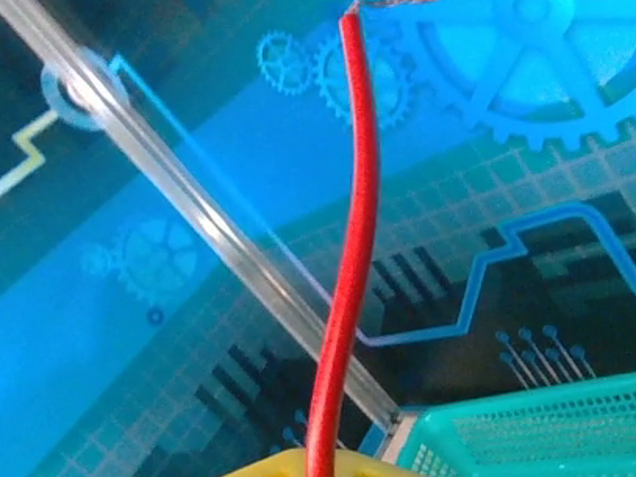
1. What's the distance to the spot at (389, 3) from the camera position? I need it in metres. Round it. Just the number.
0.60
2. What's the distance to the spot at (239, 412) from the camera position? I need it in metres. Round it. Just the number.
0.96
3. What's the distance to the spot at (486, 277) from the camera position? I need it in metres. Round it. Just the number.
0.77
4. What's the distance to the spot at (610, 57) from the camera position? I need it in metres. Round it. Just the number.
0.52
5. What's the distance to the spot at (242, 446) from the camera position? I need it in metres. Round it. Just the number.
0.95
